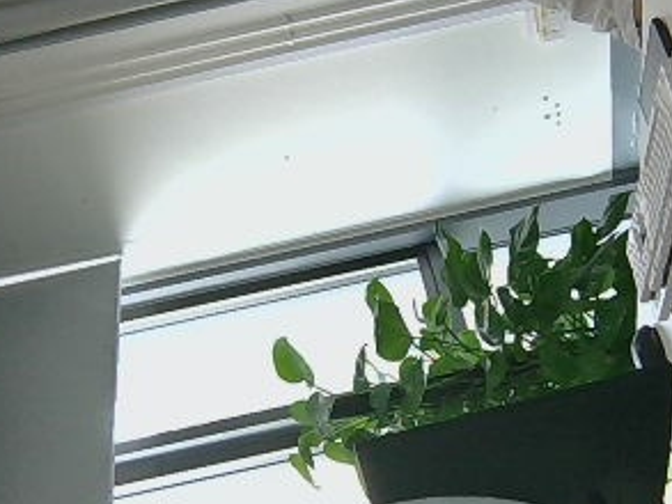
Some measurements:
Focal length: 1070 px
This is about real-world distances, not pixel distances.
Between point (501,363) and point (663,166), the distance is 1877 millimeters.
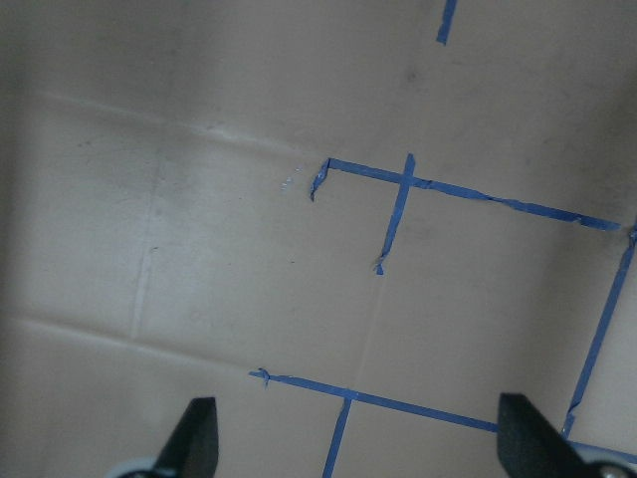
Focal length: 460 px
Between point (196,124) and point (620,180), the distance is 432 millimeters.
